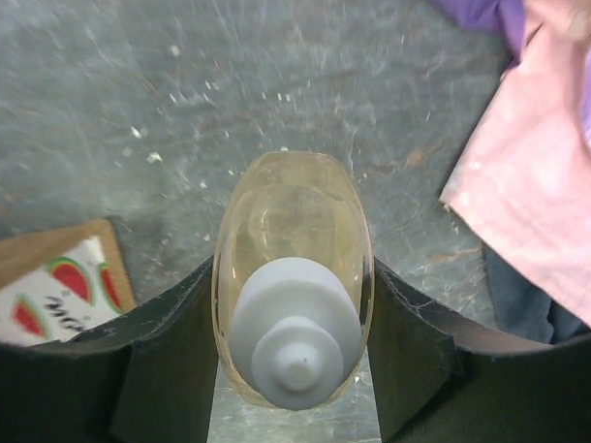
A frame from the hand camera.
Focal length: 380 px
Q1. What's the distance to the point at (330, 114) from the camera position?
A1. 33.4 cm

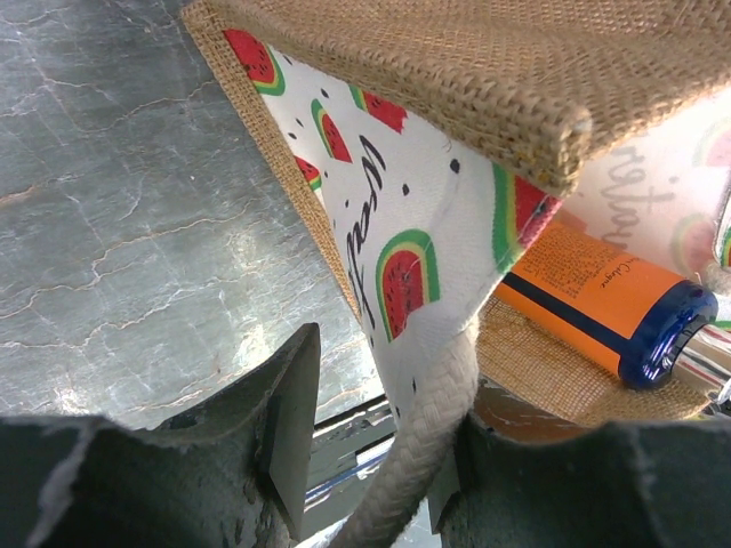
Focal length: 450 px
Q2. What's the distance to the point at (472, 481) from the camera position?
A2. 6.2 cm

